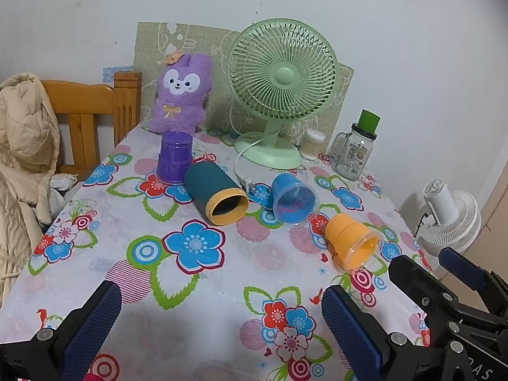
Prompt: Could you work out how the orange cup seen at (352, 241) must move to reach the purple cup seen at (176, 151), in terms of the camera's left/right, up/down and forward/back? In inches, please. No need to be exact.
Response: Left by 10 in, up by 6 in, forward by 3 in

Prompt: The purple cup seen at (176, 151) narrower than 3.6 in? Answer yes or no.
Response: Yes

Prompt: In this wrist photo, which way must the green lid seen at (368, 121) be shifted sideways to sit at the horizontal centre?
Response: Left

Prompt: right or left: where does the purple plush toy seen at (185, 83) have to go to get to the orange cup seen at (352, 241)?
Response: Right

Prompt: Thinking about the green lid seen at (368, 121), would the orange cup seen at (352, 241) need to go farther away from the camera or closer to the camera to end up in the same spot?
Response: Farther

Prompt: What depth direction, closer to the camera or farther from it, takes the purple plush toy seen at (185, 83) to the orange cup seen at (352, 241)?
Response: Closer

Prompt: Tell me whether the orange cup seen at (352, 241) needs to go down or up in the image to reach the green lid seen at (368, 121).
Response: Up

